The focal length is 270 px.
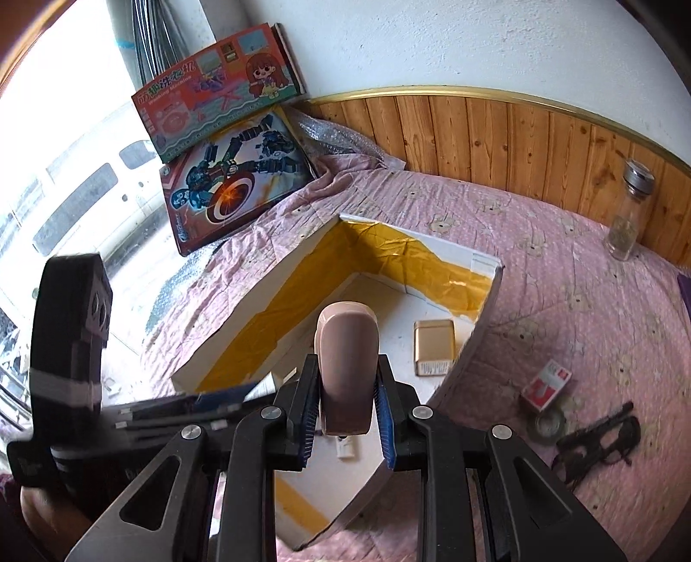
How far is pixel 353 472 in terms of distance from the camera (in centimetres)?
24.1

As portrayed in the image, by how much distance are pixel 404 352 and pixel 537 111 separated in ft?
1.69

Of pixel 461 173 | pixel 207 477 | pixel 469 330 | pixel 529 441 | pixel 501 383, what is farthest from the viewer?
pixel 461 173

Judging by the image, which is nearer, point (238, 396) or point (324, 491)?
point (238, 396)

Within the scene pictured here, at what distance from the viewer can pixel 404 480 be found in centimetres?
22.3

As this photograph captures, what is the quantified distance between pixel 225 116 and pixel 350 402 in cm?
84.2

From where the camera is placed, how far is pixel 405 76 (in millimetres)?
449

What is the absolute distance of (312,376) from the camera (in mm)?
101

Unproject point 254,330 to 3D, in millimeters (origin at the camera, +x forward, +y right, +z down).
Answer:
(316, -113, 47)

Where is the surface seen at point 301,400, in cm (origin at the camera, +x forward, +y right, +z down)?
(8.5, -1.5, 3.7)

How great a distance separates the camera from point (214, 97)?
21.81 inches

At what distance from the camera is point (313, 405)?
91mm

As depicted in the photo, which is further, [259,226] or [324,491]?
[259,226]

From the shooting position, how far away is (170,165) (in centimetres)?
62.8

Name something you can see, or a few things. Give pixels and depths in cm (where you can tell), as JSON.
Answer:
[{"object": "glass jar", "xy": [629, 216]}, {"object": "pink case", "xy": [347, 368], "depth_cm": 9.9}, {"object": "bed", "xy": [562, 267], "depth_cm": 32.9}, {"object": "red pack", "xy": [546, 385], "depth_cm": 22.1}]

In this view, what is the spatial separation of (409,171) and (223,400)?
0.69 metres

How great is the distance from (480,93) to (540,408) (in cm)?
55.6

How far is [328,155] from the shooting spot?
691 mm
